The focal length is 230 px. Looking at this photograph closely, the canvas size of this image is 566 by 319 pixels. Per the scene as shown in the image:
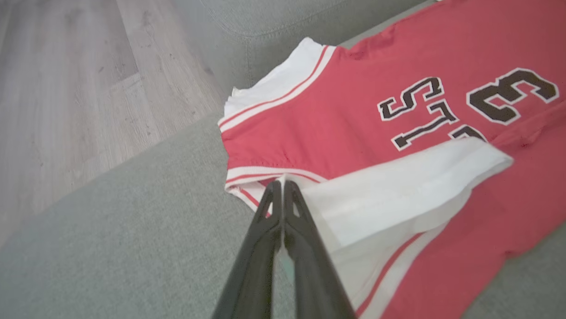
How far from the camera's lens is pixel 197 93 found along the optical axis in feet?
2.607

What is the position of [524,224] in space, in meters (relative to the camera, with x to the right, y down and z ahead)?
(0.156, 0.042, 0.137)

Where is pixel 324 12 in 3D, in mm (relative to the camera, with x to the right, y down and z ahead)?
(67, -239, 374)

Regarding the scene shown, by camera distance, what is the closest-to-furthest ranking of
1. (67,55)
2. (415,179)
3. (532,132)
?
(415,179), (532,132), (67,55)

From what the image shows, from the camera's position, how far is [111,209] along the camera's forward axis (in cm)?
21.4

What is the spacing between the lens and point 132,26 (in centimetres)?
105.6

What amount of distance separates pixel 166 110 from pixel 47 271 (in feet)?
2.191

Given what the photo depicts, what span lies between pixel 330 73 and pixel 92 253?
28.9 cm

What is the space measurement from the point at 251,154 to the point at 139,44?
1.093 metres

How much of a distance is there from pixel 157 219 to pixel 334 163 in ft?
0.531

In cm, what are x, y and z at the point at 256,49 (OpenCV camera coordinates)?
(-4.3, -17.8, 37.3)

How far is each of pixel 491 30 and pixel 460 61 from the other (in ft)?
0.227

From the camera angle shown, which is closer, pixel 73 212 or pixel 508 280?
pixel 508 280

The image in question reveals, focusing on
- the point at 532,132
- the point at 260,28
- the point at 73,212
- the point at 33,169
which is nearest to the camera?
the point at 532,132

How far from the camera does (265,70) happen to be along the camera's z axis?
390 millimetres

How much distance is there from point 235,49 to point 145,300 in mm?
373

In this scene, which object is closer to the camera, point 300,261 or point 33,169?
point 300,261

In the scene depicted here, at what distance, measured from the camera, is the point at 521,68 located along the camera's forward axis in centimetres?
20.3

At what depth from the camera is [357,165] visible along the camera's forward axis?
0.182 metres

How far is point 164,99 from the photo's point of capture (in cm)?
80.2

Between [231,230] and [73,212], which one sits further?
[73,212]

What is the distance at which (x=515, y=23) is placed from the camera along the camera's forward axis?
0.238m

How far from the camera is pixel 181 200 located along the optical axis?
0.201m
